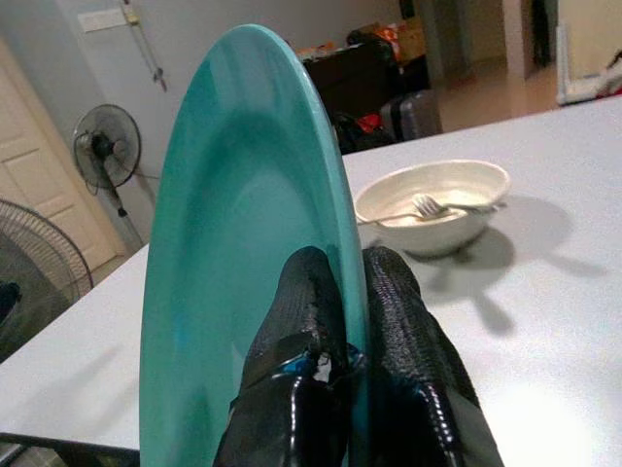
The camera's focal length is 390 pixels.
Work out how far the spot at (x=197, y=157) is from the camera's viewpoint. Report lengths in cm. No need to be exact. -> 18
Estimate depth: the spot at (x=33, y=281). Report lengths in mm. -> 865
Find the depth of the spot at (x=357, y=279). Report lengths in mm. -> 68
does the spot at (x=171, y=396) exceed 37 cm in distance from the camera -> no
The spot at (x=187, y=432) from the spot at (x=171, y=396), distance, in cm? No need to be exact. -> 2
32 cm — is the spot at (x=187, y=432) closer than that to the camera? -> yes
